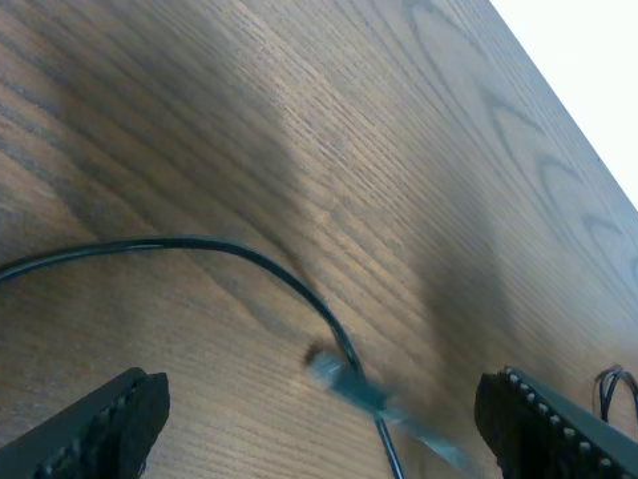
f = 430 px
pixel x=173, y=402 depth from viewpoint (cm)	17.0
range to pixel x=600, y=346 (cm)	43.2
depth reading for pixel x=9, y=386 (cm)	14.0
